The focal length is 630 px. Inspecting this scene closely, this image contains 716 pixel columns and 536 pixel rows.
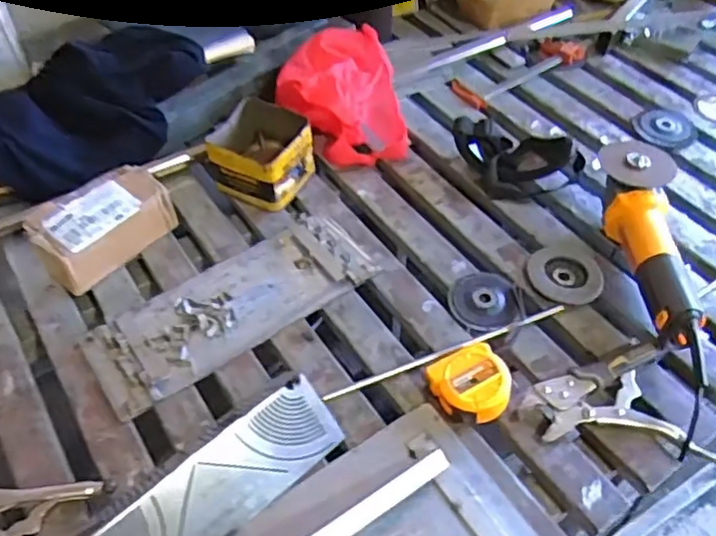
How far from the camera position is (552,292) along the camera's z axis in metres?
0.787

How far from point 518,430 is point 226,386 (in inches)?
12.88

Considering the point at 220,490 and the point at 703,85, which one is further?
the point at 703,85

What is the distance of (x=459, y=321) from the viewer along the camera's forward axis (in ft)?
2.533

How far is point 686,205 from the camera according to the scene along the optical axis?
89.2 centimetres

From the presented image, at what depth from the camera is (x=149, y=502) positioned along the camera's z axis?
23.16 inches

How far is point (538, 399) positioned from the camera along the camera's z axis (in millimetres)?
692

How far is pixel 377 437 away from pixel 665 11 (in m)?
1.038

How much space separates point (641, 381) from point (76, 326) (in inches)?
26.26

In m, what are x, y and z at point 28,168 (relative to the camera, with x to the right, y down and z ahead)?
(-0.436, -0.131, 0.837)

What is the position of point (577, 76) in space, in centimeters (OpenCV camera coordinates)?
(37.9, -33.1, 109.2)

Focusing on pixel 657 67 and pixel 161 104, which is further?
pixel 657 67

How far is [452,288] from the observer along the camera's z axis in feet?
2.642

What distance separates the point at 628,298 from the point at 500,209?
208 millimetres

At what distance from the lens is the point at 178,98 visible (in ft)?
3.135

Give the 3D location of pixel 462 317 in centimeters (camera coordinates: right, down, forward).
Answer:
(12.7, 6.0, 77.2)

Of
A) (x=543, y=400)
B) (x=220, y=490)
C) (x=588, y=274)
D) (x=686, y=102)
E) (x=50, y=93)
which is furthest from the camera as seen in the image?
(x=686, y=102)

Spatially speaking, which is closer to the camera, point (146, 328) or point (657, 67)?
point (146, 328)

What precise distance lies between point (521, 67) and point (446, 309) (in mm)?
535

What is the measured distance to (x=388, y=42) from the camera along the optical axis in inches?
44.68

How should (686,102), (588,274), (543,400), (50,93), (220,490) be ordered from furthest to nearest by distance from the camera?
(686,102) → (50,93) → (588,274) → (543,400) → (220,490)

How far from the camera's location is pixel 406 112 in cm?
104.1

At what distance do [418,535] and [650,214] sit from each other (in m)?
0.486
